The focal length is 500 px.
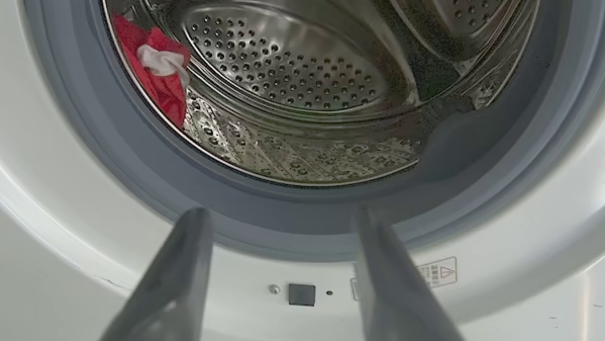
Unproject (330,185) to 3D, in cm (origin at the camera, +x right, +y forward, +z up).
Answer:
(2.3, 41.6, -1.3)

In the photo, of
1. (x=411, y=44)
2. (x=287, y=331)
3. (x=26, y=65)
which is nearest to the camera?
(x=26, y=65)

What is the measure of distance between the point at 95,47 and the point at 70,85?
42 mm

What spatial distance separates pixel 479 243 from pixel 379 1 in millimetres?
395

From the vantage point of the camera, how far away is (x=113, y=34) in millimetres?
391

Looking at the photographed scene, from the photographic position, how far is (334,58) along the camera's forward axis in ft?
2.302

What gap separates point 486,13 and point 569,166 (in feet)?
1.195

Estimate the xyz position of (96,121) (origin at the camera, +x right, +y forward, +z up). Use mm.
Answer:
(-139, 334, 32)

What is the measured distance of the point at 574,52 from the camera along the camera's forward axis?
0.281m

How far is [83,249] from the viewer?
38.7cm

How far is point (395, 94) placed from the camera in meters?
0.722

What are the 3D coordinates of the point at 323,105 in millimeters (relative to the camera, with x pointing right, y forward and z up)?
(30, 744, 95)

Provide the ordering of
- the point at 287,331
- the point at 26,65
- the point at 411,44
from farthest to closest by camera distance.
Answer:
the point at 411,44 → the point at 287,331 → the point at 26,65

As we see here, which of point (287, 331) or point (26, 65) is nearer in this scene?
point (26, 65)

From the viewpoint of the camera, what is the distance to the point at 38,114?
33.8cm

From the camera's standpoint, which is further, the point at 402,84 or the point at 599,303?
the point at 402,84

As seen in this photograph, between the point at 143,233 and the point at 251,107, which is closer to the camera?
the point at 143,233

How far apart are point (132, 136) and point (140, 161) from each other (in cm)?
2.2

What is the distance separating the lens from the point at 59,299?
16.01 inches

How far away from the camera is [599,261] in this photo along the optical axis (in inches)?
13.23

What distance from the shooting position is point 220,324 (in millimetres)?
408

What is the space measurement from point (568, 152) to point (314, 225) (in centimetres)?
17.8

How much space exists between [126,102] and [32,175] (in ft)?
0.285
